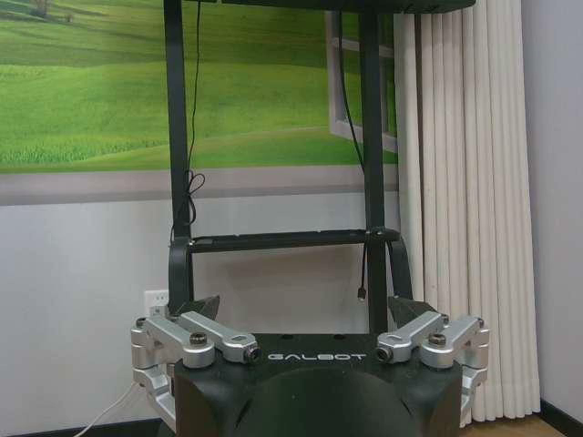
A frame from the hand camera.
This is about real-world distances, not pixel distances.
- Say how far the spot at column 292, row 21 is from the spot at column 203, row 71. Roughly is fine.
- 30 centimetres
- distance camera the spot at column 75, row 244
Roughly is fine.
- 97 centimetres
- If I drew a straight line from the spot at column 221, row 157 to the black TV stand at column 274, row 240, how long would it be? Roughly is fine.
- 38 centimetres
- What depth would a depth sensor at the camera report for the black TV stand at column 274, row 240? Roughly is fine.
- 76 centimetres
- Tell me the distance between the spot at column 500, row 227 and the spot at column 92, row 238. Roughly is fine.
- 114 centimetres
